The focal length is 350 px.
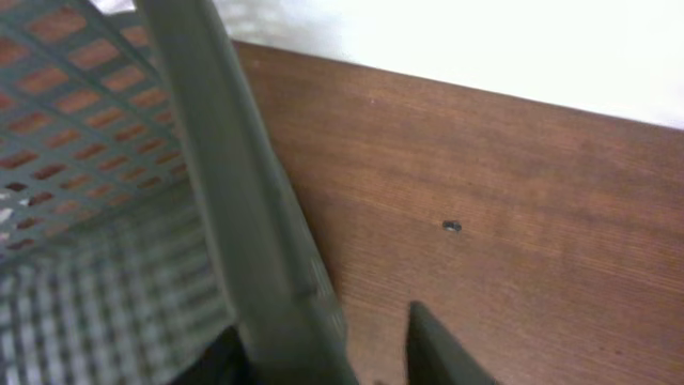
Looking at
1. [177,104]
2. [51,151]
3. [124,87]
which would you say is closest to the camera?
[177,104]

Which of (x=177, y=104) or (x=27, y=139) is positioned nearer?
(x=177, y=104)

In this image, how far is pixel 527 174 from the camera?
1.087 ft

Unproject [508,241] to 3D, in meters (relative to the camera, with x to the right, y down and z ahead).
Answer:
(0.157, 0.046, 0.320)

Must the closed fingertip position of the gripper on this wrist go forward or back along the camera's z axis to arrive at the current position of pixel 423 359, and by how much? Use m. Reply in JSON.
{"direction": "back", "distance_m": 0.021}

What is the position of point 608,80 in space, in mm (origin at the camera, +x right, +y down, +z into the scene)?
(227, -93, 289)

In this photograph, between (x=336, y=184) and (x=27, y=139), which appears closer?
(x=27, y=139)

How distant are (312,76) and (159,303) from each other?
0.284 meters

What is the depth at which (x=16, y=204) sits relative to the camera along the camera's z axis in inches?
11.49

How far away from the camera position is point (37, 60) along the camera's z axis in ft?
0.642

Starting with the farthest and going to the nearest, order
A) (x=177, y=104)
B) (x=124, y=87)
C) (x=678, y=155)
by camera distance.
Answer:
(x=678, y=155) > (x=124, y=87) > (x=177, y=104)

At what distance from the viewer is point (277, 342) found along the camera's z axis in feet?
0.205

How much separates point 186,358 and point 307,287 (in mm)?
314

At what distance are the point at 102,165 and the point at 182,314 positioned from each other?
0.500 ft

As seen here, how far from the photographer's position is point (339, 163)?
364 mm

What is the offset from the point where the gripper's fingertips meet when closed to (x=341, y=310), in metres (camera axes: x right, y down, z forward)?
(0.003, 0.079, 0.235)

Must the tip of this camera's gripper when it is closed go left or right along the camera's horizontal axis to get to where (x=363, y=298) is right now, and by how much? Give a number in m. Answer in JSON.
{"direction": "right", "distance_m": 0.024}

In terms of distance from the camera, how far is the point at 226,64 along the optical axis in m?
0.077

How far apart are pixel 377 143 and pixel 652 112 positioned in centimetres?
24.9

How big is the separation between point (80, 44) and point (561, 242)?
0.393 m

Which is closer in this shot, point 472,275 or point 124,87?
point 124,87

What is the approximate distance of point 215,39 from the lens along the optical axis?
0.257 feet

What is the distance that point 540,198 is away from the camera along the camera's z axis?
0.325m

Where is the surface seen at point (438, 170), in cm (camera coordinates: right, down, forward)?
(9.9, -2.1, 34.6)

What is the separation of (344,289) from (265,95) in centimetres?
23.1

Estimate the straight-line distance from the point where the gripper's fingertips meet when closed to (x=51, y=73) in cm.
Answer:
23.0

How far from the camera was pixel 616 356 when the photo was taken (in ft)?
0.941
